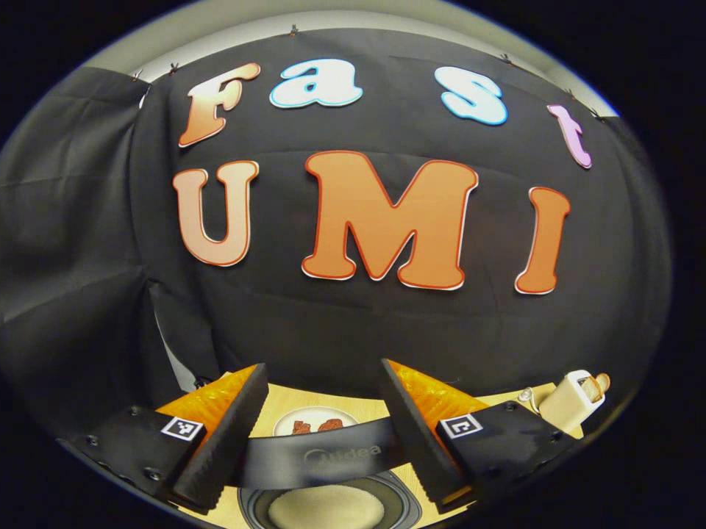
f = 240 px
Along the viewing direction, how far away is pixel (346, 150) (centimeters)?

47 cm

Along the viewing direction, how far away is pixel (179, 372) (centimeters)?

74 cm

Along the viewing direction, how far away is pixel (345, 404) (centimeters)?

54 cm

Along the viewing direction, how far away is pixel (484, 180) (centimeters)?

46 cm

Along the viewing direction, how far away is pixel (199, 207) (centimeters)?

55 cm

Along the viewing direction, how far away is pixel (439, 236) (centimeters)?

50 cm

